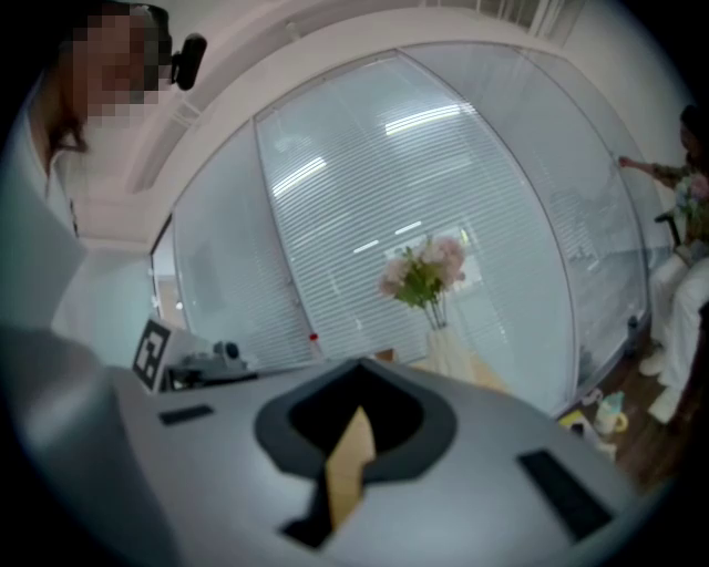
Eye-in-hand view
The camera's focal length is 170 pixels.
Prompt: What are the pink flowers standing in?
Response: A pale vase

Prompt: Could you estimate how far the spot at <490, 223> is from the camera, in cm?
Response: 49.1 centimetres

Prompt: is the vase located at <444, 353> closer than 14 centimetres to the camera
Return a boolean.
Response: False

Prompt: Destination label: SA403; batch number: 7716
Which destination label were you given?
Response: The destination label is SA403.

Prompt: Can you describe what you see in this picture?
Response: A fisheye view from your gripper shows a vase of pink flowers in front of large glass panels with blinds, with one person at the left and another seated at the right.

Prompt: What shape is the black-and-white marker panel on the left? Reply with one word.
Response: Square

